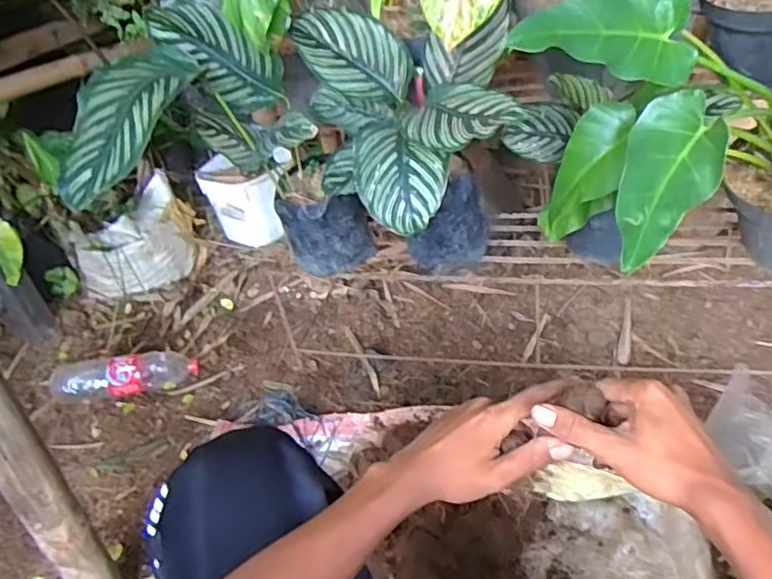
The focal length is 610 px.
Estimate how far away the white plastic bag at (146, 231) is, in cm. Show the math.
Endpoints: (85, 289), (194, 241)
Actual size: about 33.6 cm
Size in pixels = sqrt((194 - 85)^2 + (289 - 241)^2) = 119 px
Depth = focal length * actual size / size in pixels = 610 * 33.6 / 119 = 172.2 cm
